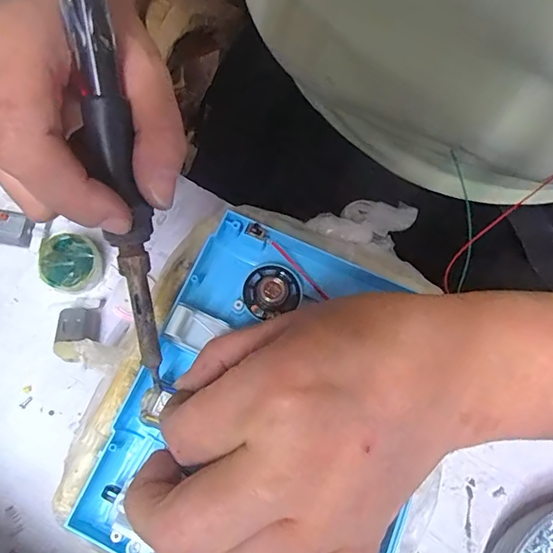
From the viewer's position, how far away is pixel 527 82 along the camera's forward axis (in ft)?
0.64

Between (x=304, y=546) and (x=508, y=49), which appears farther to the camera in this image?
(x=508, y=49)

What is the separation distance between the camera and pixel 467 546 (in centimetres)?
23.8

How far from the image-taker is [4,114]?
5.14 inches

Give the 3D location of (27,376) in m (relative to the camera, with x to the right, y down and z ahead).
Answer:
(-0.138, 0.056, 0.240)

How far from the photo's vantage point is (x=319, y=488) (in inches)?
5.38

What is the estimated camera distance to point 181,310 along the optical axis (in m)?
0.21

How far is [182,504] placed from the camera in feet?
0.43

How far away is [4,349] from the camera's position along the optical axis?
0.795ft

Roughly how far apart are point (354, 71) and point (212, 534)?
0.687 feet

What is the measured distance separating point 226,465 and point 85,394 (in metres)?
0.14

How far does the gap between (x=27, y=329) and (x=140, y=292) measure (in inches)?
4.37

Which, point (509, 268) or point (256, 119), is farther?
point (256, 119)

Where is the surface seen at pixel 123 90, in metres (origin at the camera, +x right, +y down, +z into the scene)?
(-0.057, -0.069, 0.165)

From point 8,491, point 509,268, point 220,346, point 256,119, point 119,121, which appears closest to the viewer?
point 119,121

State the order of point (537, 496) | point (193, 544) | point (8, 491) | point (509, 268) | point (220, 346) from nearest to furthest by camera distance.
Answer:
point (193, 544)
point (220, 346)
point (8, 491)
point (537, 496)
point (509, 268)

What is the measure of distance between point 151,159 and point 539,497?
0.834 ft

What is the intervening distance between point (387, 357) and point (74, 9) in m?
0.16

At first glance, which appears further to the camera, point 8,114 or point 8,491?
point 8,491

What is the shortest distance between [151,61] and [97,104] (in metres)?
0.03

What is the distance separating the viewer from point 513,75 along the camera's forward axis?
0.633 feet

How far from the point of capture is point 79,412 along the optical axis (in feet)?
0.78

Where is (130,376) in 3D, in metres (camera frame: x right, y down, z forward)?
(-0.069, 0.047, 0.207)
